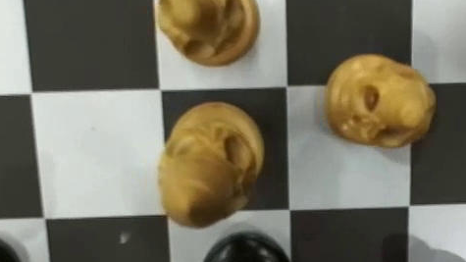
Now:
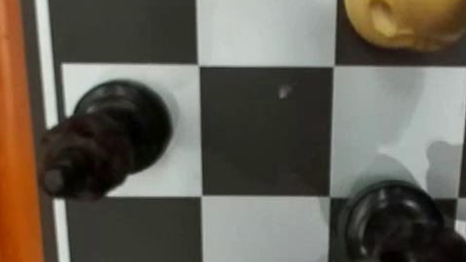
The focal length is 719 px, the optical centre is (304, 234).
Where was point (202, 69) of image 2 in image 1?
[48, 221]
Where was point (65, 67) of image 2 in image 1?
out of view
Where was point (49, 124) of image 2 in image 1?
out of view
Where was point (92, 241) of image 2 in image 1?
out of view
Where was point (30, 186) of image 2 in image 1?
out of view
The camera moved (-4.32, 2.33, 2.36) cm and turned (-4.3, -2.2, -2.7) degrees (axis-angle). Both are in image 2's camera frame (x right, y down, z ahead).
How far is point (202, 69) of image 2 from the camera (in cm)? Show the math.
Same point in image 1: (48, 221)
Lens distortion: small
Corrected for the turn = (48, 221) rotated by (4.3, 2.2, 2.7) degrees = (80, 156)
Shift in x = 80 − 202 = -122 px
Pixels from centre = 80 − 304 = -224 px
Depth = (focal length × move right − pixels from centre × move ahead) / shift = (719 × (-4.32) − (-224) × 2.36) / (-122) = (-3106.08 − (-528.64)) / (-122) = -2577.44 / (-122) = 21.1 cm
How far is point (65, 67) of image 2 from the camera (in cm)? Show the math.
Same point in image 1: out of view, so can't triangulate
Estimated depth ≈ 21.2 cm
